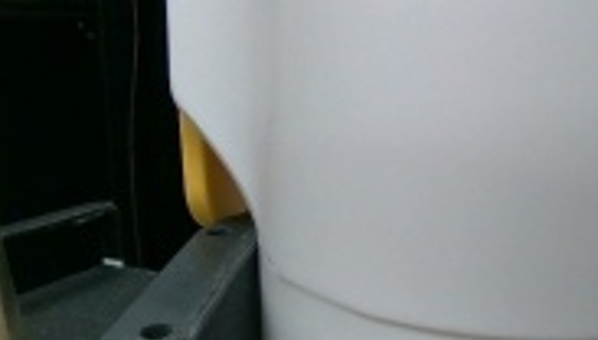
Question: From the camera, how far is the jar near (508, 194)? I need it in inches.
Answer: 2.4in.

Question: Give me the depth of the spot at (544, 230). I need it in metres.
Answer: 0.060m.

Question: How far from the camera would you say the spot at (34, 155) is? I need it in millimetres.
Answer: 1314mm.

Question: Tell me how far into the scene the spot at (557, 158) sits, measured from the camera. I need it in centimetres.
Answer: 5.8cm.

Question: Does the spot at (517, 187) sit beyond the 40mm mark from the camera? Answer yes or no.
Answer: Yes.

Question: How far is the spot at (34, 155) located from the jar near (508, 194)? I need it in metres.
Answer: 1.335m.

